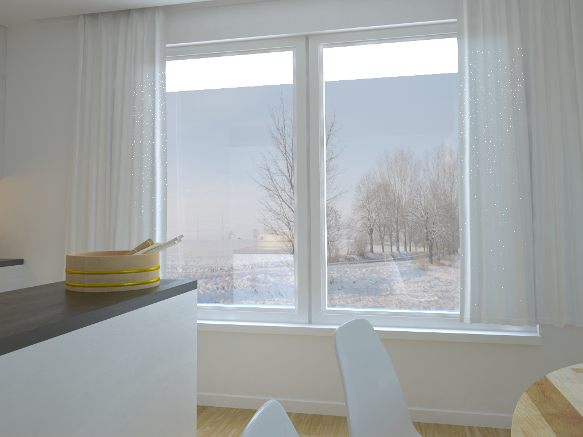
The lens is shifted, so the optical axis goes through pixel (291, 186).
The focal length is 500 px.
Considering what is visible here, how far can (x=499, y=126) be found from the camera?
2.97m

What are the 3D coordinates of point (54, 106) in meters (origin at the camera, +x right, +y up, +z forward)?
(-1.75, 0.60, 3.72)

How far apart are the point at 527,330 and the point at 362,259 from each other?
41.4 inches

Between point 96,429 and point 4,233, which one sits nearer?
point 96,429

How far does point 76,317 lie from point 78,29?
2811mm

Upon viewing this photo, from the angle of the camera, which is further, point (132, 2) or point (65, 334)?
point (132, 2)

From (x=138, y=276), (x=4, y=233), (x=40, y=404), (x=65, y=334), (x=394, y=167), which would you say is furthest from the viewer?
(x=4, y=233)

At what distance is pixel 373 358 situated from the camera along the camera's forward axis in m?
1.66

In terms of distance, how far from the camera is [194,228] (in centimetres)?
353

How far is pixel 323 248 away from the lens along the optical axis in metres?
3.31

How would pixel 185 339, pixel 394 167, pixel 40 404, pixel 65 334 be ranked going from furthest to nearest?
pixel 394 167, pixel 185 339, pixel 65 334, pixel 40 404

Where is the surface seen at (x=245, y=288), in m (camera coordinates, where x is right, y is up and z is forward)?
(-0.32, -0.69, 3.42)

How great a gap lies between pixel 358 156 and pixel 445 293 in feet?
3.36

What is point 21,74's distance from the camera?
12.5 ft

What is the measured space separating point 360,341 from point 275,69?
2.28 m

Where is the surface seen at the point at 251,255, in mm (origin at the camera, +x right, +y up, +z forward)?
(-269, -470, 3425)

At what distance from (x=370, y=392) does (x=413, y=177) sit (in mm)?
1857

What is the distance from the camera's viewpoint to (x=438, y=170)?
3.20 m

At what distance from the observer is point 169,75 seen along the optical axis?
364 cm

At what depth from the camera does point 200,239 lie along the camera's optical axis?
351cm

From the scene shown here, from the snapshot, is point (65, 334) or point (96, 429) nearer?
point (65, 334)

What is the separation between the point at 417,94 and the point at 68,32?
8.45 feet

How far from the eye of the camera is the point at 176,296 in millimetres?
2103
